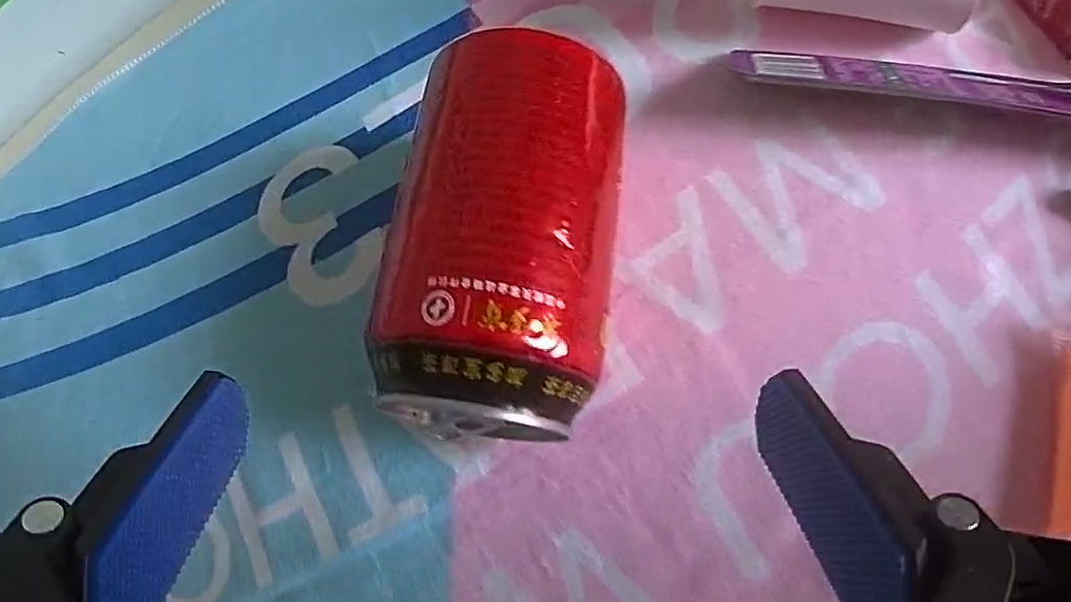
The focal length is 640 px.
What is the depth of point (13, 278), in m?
0.281
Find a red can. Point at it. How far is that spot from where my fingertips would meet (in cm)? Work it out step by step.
Where the fingertips would meet: pixel (500, 381), depth ≈ 13.1 cm
Red can: pixel (506, 234), depth ≈ 15.3 cm
Forward = object depth − fingertip depth = 15.3 − 13.1 = 2.2 cm
Right of the fingertips ≈ 0.1 cm
Down from the fingertips ≈ -3.0 cm
Distance = √(forward² + right² + down²) = √(2.2² + 0.1² + (-3.0)²) = 3.7 cm
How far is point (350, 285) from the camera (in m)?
0.227
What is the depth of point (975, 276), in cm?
17.1
